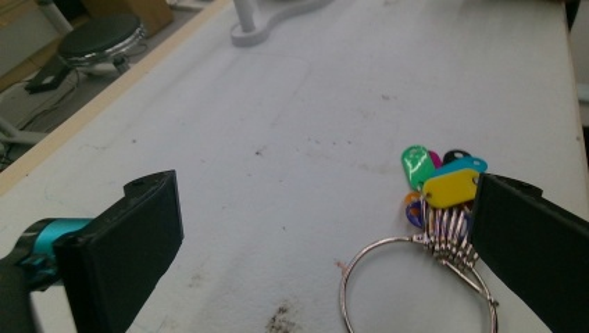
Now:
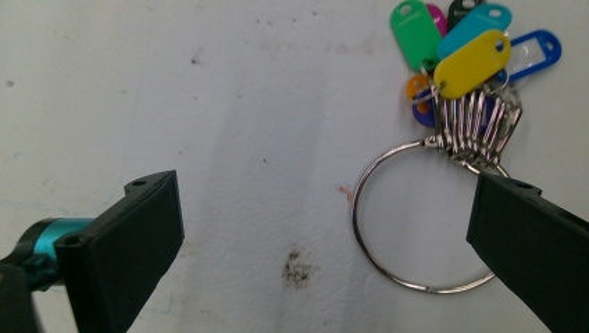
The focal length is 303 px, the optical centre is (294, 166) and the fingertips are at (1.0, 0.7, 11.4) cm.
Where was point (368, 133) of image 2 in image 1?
[370, 226]
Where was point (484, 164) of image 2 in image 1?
[461, 266]
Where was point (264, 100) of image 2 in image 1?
[298, 187]
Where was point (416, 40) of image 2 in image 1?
[417, 170]
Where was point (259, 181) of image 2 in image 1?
[274, 241]
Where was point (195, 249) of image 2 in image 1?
[202, 282]
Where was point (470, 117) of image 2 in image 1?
[451, 226]
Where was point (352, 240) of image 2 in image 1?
[337, 310]
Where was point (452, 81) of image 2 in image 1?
[436, 194]
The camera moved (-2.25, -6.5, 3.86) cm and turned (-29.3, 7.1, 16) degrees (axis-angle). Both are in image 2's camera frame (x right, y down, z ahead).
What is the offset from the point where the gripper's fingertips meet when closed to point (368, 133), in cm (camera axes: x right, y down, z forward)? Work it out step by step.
In image 1: (370, 226)
Lens distortion: small
Without the rotation = (370, 226) rotated by (29.3, -7.1, -16) degrees = (325, 50)
Shift in y = 50 - 133 = -83 px
Pixels from centre = 50 - 166 = -116 px
Depth = (focal length × move down - pixels from centre × move ahead) / shift = (303 × (-6.5) - (-116) × 3.86) / (-83) = (-1969.5 - (-447.76)) / (-83) = -1521.74 / (-83) = 18.3 cm
Right of the camera = (x - centre x) × depth / focal length = (368 - 294) × 18.3 / 303 = 4.5 cm
Down from the camera = (y - centre y) × depth / focal length = (133 - 166) × 18.3 / 303 = -2.0 cm
From the fingertips = (right, down, depth) - fingertips = (4.5, -2.0, 18.3) - (1.0, 0.7, 11.4) = (3.5, -2.7, 6.9) cm
Between the fingers? no
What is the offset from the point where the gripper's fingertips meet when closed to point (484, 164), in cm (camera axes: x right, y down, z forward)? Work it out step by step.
In image 1: (461, 266)
Lens distortion: small
Without the rotation = (461, 266) rotated by (29.3, -7.1, -16) degrees = (414, 65)
Shift in y = 65 - 164 = -99 px
Pixels from centre = 65 - 166 = -101 px
Depth = (focal length × move down - pixels from centre × move ahead) / shift = (303 × (-6.5) - (-101) × 3.86) / (-99) = (-1969.5 - (-389.86)) / (-99) = -1579.64 / (-99) = 16.0 cm
Right of the camera = (x - centre x) × depth / focal length = (484 - 294) × 16.0 / 303 = 10.0 cm
Down from the camera = (y - centre y) × depth / focal length = (164 - 166) × 16.0 / 303 = -0.1 cm
From the fingertips = (right, down, depth) - fingertips = (10.0, -0.1, 16.0) - (1.0, 0.7, 11.4) = (9.0, -0.8, 4.6) cm
Between the fingers? no
